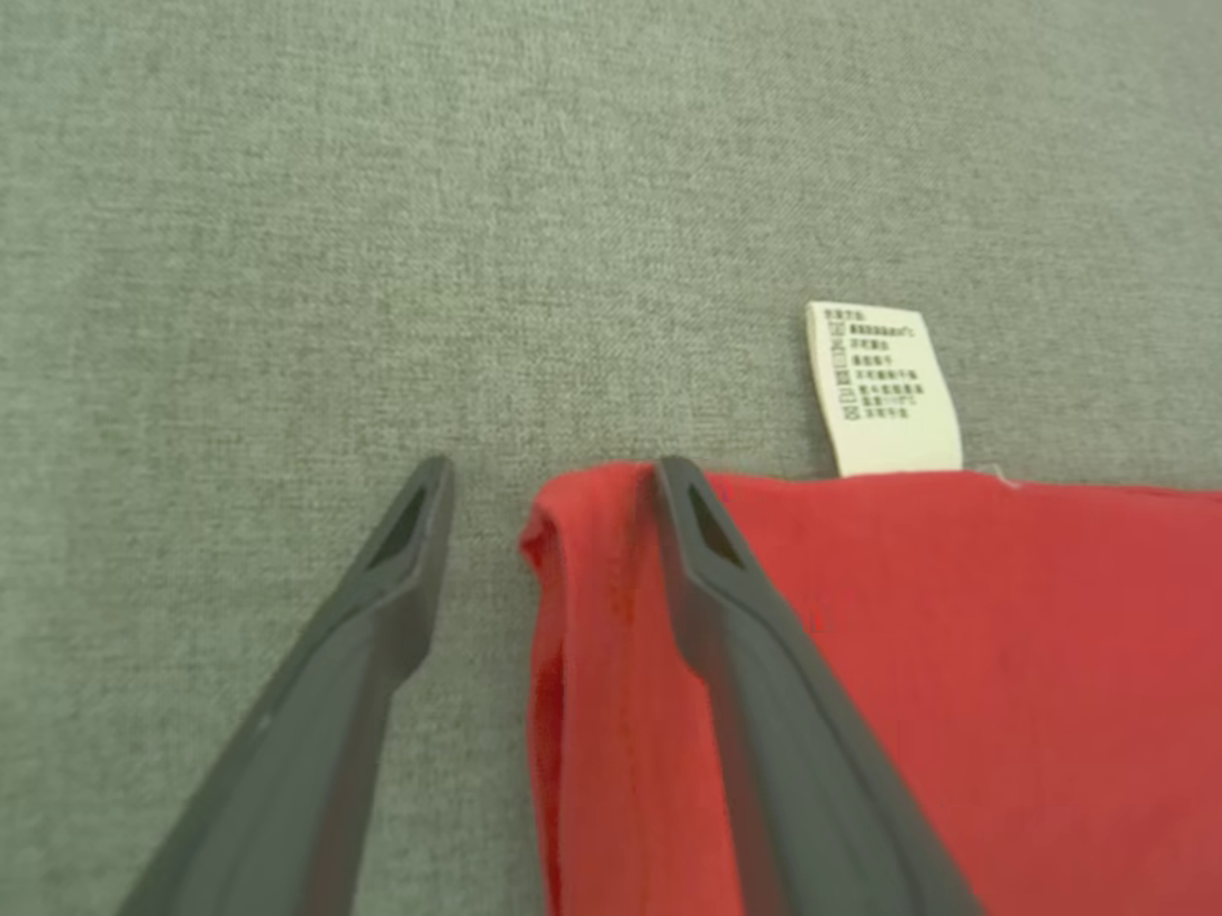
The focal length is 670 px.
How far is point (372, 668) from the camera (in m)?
0.068
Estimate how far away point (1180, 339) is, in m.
0.133
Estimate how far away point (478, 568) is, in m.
0.096
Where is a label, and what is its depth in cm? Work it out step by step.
Pixel: (882, 389)
Opposite edges: (869, 305), (897, 472)
Span in pixels = sqrt((897 - 869)^2 + (472 - 305)^2) = 169 px
Actual span ≈ 2.9 cm
Distance = focal length * actual span / span in pixels = 670 * 2.9 / 169 = 11.5 cm
